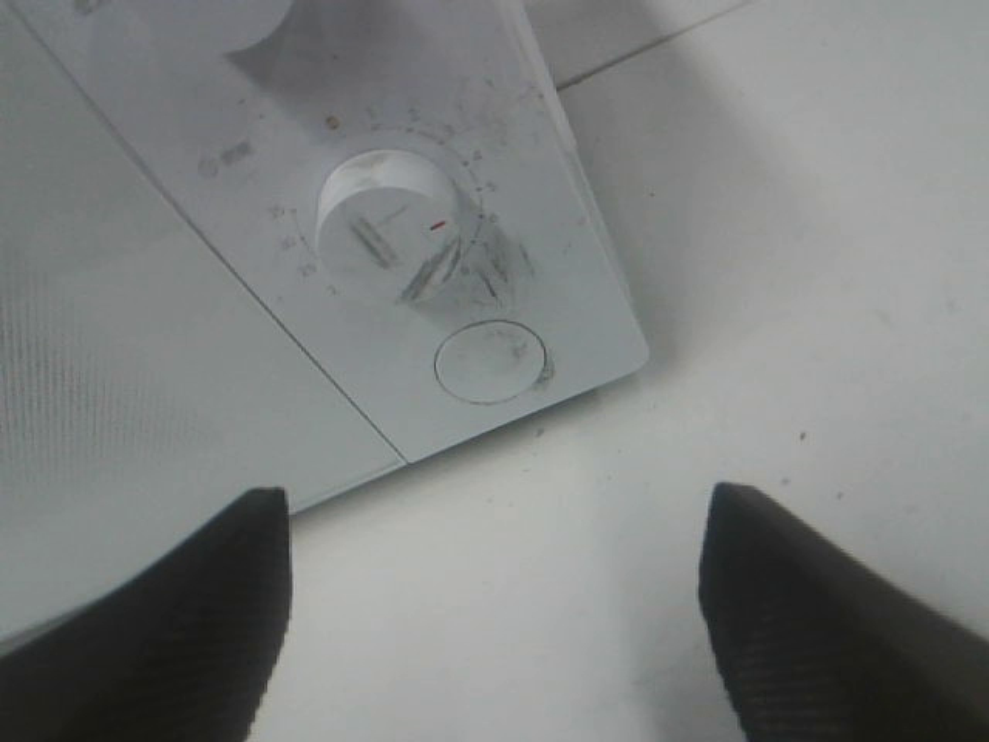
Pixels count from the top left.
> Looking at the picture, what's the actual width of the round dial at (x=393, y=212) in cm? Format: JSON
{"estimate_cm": 3.4}
